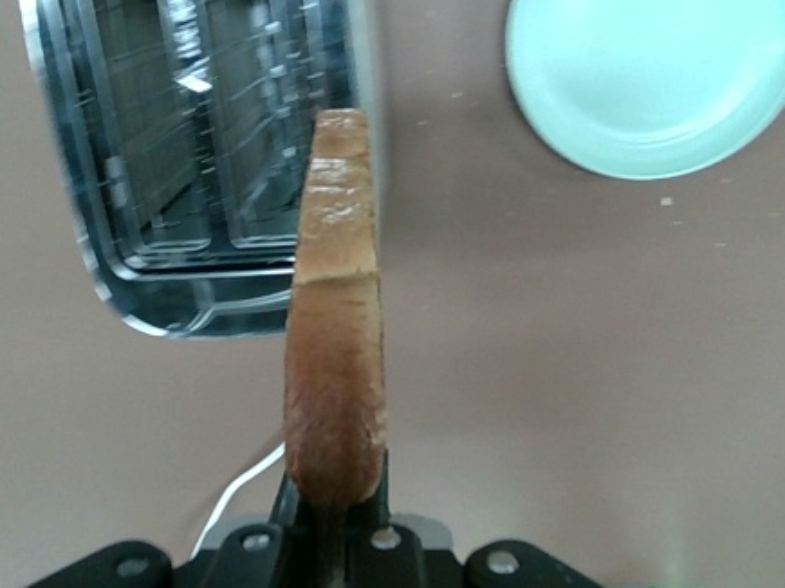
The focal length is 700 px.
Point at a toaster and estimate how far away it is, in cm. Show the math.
Location: (186, 69)
Edge pixels: (43, 90), (358, 68)
Size in the image = sqrt((358 - 43)^2 + (90 - 68)^2) = 316 px
True size: about 14.9 cm
Depth = focal length * true size / size in the image = 700 * 14.9 / 316 = 33.0 cm
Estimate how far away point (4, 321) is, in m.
0.585
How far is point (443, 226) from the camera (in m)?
0.538
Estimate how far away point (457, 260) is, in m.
0.548
